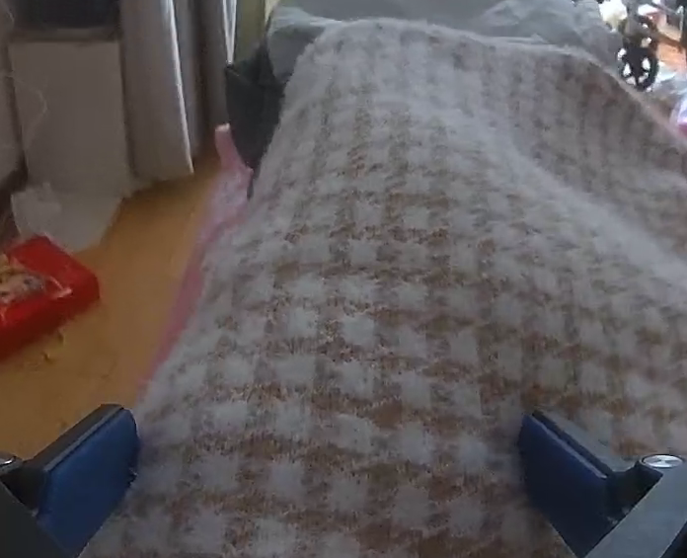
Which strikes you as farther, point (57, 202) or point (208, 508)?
point (57, 202)

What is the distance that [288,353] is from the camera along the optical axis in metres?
0.151

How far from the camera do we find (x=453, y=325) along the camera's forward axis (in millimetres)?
164

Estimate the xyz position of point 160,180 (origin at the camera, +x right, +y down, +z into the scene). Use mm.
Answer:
(-383, -206, 1503)

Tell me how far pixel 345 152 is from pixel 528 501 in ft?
0.385

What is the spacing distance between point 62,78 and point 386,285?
1335 mm

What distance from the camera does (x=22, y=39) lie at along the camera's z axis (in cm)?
128.4

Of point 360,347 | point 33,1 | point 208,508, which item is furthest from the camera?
point 33,1

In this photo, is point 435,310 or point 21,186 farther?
point 21,186

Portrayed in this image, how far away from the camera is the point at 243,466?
132mm

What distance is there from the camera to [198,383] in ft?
0.478

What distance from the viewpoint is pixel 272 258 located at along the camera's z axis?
0.175 meters

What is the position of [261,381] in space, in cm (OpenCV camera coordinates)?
(-1.6, 2.0, 14.5)

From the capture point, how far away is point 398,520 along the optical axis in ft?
0.431

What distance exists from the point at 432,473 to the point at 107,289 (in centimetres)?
120.0

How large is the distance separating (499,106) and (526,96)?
20 mm

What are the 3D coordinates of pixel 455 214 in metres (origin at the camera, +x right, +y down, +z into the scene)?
(0.030, -0.017, 0.193)

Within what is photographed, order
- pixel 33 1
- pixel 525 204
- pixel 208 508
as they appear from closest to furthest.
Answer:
pixel 208 508 → pixel 525 204 → pixel 33 1

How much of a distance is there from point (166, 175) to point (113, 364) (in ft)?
1.714

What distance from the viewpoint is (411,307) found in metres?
0.166

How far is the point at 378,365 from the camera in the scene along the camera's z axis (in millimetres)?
152

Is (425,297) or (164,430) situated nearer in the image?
(164,430)
